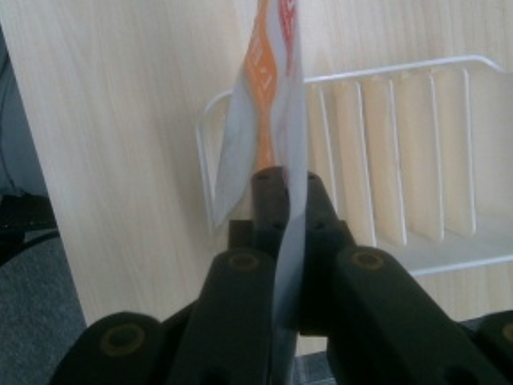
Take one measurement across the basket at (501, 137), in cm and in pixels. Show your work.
True size ≈ 14.9 cm
Opposite edges: (424, 62), (444, 270)
Apparent size = √((444 − 424)² + (270 − 62)²) = 209 px
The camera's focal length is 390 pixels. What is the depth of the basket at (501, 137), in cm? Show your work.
Distance = focal length × true size ÷ apparent size = 390 × 14.9 ÷ 209 = 27.8 cm
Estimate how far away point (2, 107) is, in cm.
38.7
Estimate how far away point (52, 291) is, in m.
1.042
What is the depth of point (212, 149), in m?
0.335
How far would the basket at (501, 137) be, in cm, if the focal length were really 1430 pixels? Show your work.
Distance = focal length × true size ÷ apparent size = 1430 × 14.9 ÷ 209 = 101.9 cm
